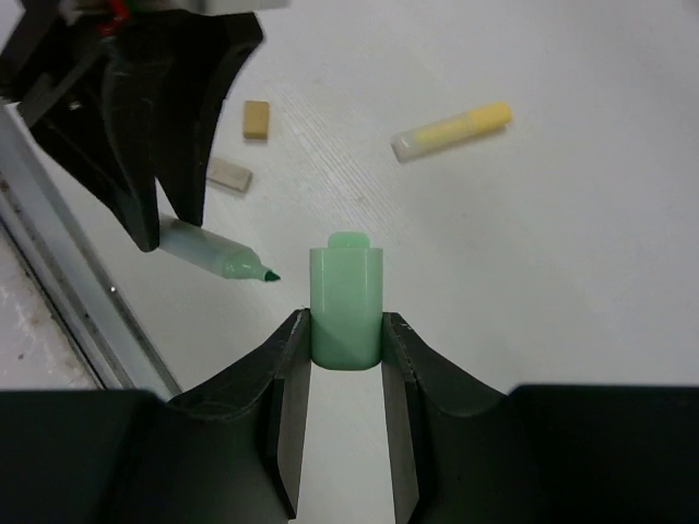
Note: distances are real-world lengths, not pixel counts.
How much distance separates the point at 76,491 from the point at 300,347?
0.276ft

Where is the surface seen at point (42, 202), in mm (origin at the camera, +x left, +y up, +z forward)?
(263, 50, 369)

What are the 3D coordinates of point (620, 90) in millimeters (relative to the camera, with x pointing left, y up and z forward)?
(-289, 179, 446)

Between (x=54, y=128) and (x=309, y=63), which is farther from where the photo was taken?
(x=309, y=63)

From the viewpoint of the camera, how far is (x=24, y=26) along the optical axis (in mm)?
158

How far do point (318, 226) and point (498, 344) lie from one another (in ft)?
0.62

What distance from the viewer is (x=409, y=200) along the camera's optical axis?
0.40 m

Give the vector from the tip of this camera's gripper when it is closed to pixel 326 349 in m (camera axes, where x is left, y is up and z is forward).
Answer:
(0.006, -0.007, -0.014)

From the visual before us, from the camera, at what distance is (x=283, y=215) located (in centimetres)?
38.2

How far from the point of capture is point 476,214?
40.0 centimetres

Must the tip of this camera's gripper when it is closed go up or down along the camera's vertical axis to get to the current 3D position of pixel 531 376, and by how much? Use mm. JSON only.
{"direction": "down", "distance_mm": 80}

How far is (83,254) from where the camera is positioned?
0.36 metres

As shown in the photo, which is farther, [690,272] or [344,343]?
[690,272]

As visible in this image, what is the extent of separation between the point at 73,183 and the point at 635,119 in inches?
21.53

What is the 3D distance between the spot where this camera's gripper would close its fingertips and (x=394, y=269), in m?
0.24

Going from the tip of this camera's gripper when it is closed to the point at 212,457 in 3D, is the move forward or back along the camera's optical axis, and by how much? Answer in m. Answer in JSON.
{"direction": "back", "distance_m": 0.098}

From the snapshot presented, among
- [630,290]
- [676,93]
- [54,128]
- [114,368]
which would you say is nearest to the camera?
[54,128]

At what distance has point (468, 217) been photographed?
398mm

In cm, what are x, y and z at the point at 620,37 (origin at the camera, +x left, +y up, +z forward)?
(-29.8, 24.1, 46.1)

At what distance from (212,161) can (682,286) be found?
1.483ft

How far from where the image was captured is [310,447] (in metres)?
0.34

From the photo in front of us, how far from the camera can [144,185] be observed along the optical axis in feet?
0.65

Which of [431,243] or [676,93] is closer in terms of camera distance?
[431,243]

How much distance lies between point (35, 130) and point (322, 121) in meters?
0.25

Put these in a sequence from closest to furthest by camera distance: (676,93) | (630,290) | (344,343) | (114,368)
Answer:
(344,343) < (114,368) < (630,290) < (676,93)

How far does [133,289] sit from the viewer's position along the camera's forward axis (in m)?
0.36
